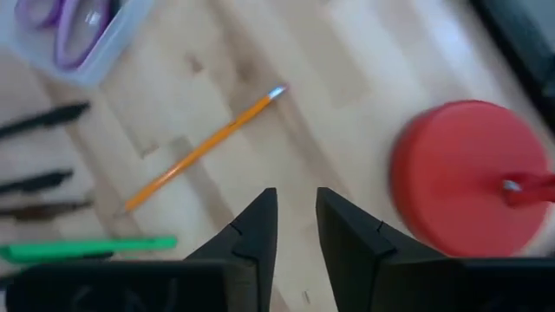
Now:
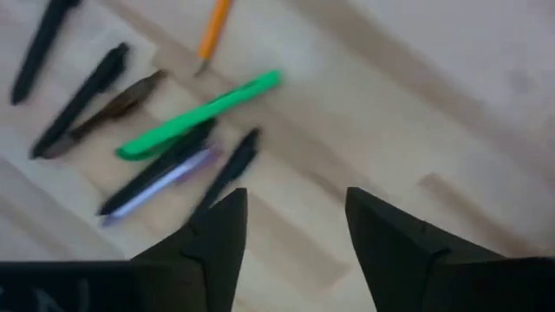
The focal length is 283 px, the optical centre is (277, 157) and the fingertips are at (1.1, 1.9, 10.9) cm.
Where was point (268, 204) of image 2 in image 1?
out of view
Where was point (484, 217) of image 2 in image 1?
out of view
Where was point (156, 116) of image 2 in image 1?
[62, 231]
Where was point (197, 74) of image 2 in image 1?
[116, 215]
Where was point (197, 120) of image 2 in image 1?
[95, 250]
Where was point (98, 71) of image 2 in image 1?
[34, 178]
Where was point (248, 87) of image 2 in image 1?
[150, 243]
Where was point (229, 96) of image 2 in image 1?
[132, 243]
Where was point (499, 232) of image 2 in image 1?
out of view
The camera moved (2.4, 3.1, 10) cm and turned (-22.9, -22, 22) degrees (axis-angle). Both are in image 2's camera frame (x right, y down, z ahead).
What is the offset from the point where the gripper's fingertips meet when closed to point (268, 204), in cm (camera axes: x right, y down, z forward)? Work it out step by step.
Same point in image 1: out of view, so can't triangulate
Estimated depth ~ 21.0 cm
Right of the camera = (x - centre x) * depth / focal length = (268 - 277) * 21.0 / 283 = -0.7 cm
Down from the camera = (y - centre y) * depth / focal length = (204 - 157) * 21.0 / 283 = 3.5 cm
From the fingertips = (right, down, depth) - fingertips = (-0.7, 3.5, 21.0) - (1.1, 1.9, 10.9) = (-1.8, 1.6, 10.1) cm
Between the fingers? no
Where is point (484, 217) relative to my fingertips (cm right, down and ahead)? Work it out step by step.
Same point in image 1: out of view, so can't triangulate
Estimated depth ~ 17.4 cm
Right of the camera ~ 12.9 cm
Down from the camera ~ 3.7 cm
From the fingertips = (right, down, depth) - fingertips = (12.9, 3.7, 17.4) - (1.1, 1.9, 10.9) = (11.8, 1.8, 6.5) cm
Between the fingers? no
